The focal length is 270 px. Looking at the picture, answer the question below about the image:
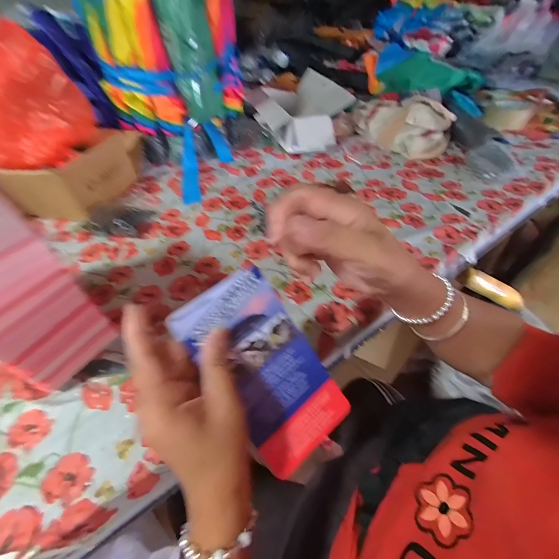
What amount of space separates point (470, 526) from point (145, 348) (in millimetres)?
245

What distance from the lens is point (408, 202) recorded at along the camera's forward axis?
51.8cm

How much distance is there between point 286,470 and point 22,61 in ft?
2.392

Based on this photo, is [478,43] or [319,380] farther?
[478,43]

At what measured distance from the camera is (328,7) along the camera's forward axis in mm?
1012

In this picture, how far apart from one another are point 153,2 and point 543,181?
2.668ft

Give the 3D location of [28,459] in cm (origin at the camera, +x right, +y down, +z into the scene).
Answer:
(-24.0, 17.3, 25.6)

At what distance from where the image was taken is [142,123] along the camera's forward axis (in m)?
0.598

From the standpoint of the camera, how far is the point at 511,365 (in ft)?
0.883

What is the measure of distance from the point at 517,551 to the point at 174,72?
29.99 inches

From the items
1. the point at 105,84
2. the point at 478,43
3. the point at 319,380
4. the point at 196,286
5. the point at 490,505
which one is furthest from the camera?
the point at 478,43

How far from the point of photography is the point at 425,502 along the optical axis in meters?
0.196

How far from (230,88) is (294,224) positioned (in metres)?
0.611

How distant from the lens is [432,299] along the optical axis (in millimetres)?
225

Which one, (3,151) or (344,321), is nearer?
(344,321)

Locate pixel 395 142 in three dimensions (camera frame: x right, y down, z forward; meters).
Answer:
(0.280, -0.331, 0.646)

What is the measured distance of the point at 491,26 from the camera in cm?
98.8

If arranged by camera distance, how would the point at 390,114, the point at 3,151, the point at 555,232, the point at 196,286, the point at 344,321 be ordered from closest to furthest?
the point at 344,321, the point at 196,286, the point at 3,151, the point at 390,114, the point at 555,232

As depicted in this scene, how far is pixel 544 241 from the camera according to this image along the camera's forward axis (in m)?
1.230

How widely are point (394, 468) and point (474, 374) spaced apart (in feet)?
0.442

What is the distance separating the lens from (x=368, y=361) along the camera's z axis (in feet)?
2.698

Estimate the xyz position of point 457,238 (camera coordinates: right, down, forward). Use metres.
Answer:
(0.294, -0.068, 0.441)

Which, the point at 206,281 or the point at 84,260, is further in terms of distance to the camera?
the point at 84,260
